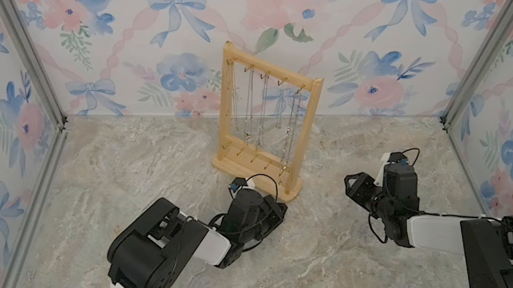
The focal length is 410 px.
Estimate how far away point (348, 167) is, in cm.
112.4
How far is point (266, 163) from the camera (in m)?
1.024
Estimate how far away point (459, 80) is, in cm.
116.3
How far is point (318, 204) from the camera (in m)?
1.044
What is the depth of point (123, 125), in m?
1.221
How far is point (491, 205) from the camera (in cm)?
108.5
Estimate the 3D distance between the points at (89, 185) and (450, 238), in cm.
84.9
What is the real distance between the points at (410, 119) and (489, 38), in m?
0.296
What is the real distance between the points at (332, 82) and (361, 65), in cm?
8.8
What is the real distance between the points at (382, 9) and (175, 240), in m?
0.786
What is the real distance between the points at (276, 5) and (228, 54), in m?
0.228
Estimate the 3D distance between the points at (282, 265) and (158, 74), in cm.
62.2
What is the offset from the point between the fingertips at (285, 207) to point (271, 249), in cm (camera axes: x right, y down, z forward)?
-3.8, 9.6, -4.2
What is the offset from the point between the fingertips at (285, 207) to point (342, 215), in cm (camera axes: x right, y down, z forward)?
14.4, 2.3, 1.2
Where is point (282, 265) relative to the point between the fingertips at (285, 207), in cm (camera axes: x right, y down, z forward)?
-1.6, 12.8, -7.1
